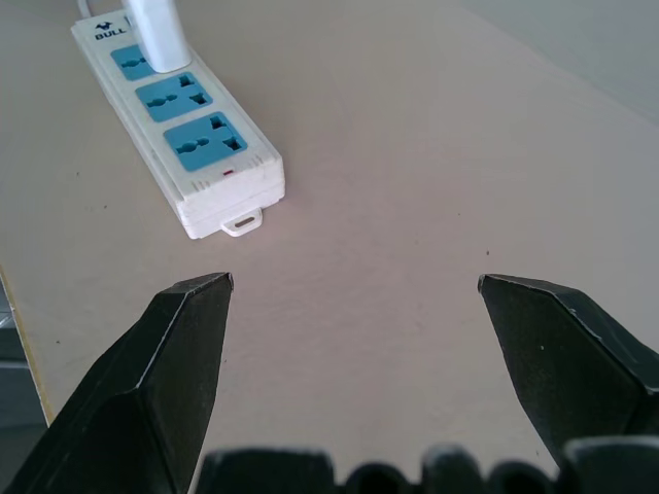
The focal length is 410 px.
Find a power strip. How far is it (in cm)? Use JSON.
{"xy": [216, 167], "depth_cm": 20.4}
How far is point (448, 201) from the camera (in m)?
0.25
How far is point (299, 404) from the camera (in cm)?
18.0
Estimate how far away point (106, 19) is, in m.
0.27
